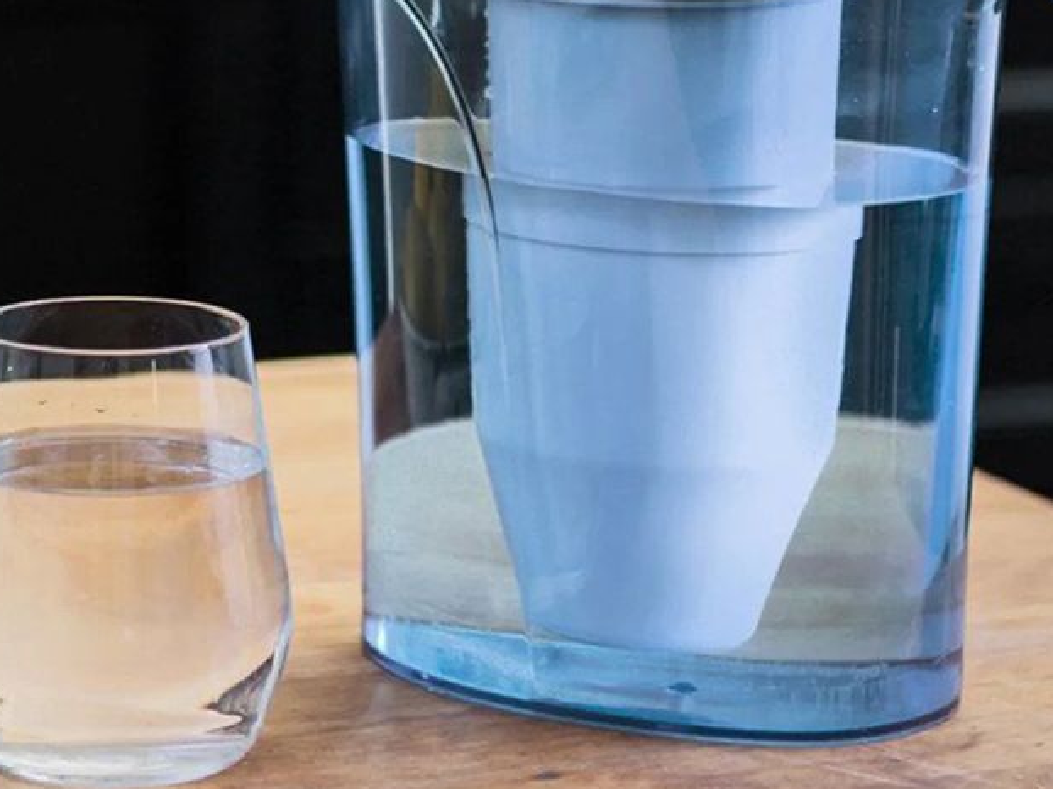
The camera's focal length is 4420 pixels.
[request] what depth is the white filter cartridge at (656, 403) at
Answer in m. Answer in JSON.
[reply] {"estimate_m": 1.125}
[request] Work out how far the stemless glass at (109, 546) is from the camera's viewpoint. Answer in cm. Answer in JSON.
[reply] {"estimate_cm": 105.6}
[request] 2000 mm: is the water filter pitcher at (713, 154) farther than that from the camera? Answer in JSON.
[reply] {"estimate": false}
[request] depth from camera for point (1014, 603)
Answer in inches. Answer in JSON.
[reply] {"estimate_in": 49.4}
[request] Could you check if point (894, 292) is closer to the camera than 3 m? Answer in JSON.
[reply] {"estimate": true}
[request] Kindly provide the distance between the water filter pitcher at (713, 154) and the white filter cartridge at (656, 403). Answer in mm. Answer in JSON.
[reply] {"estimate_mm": 66}
